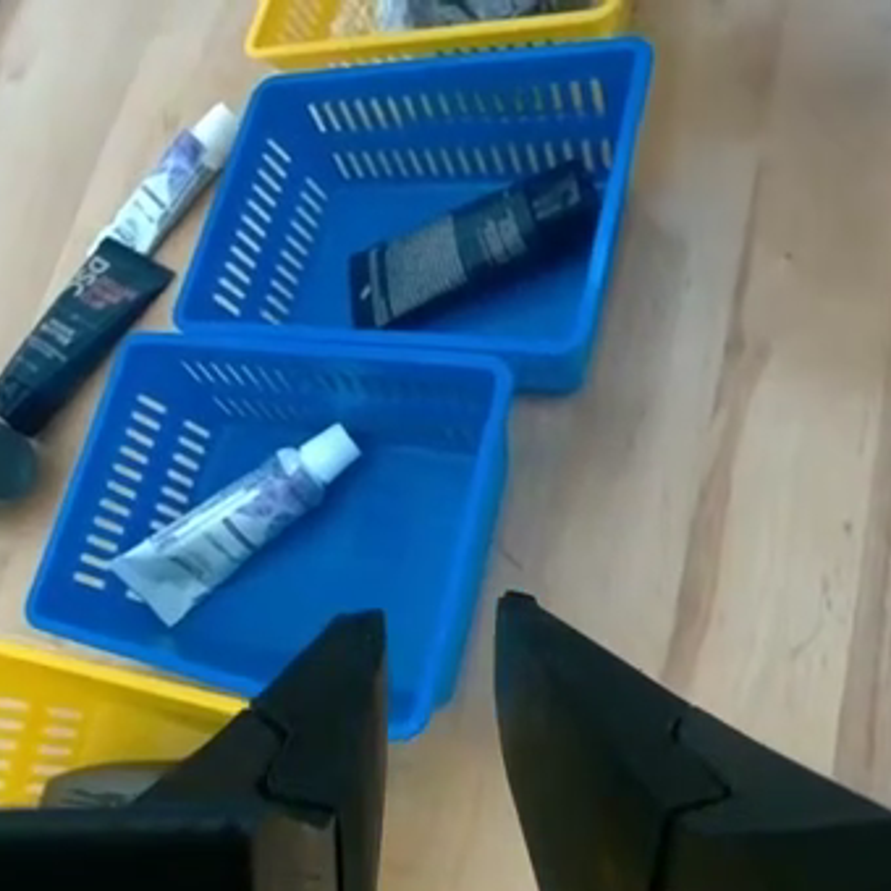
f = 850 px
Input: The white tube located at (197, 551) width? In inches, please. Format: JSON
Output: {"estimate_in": 1.0}
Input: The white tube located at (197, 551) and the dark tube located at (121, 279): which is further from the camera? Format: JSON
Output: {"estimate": "dark tube"}
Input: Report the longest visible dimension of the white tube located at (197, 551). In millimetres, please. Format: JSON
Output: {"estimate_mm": 98}
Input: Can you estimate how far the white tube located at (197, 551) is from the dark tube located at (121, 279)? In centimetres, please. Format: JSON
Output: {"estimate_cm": 16.1}
